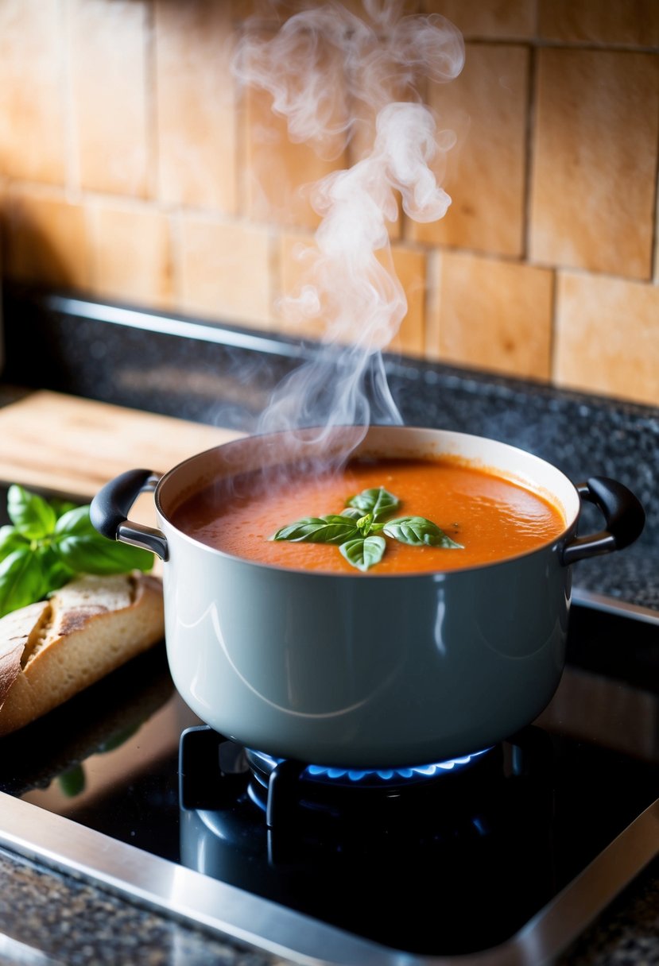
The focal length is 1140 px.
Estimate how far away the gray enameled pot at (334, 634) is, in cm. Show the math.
Edges: (110, 537), (637, 499)
True size ≈ 34.6 cm
Size in pixels = √((637 - 110)² + (537 - 499)²) = 528 px
Distance = focal length × true size / size in pixels = 1140 × 34.6 / 528 = 74.7 cm
